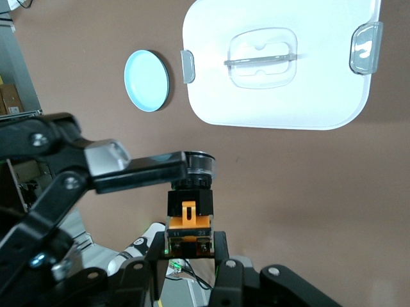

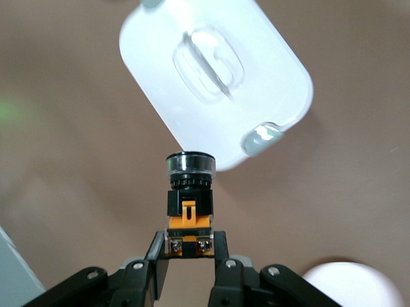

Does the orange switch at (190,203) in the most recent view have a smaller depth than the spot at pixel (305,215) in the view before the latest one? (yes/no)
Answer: Yes.
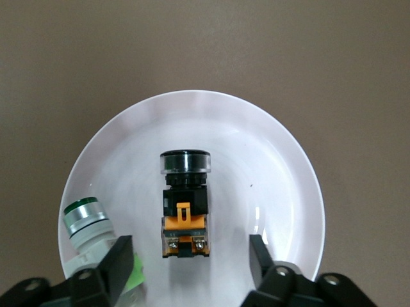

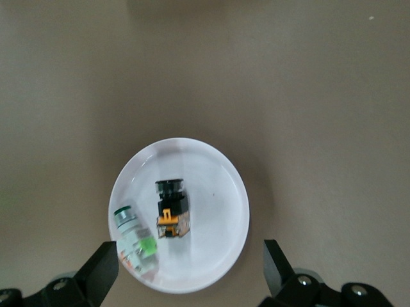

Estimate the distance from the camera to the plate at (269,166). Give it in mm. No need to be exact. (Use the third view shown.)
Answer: ~189 mm.
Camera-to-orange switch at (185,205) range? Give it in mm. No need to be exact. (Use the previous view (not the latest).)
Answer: ~154 mm.
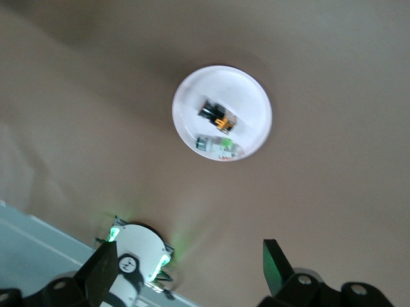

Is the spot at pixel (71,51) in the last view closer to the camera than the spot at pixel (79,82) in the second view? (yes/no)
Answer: Yes.
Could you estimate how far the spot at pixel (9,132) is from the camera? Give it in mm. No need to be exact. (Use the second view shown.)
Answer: ~703 mm.
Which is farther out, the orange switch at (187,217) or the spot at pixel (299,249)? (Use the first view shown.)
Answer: The spot at pixel (299,249).
